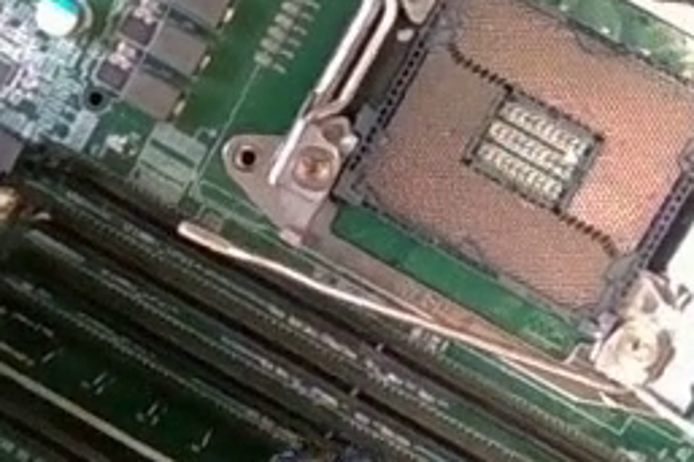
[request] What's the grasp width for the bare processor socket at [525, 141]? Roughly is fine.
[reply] 58 mm
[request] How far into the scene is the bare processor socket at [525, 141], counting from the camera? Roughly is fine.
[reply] 203 mm
